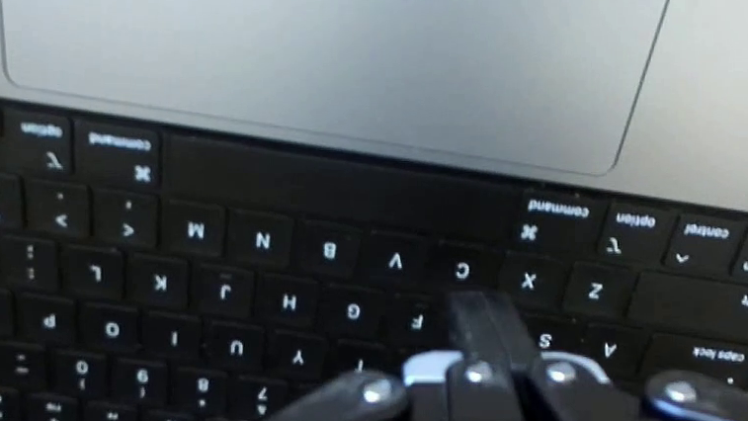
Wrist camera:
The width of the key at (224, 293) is 17 millimetres.
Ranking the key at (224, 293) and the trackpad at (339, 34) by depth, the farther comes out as the key.
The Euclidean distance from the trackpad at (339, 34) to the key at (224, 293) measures 82 millimetres.
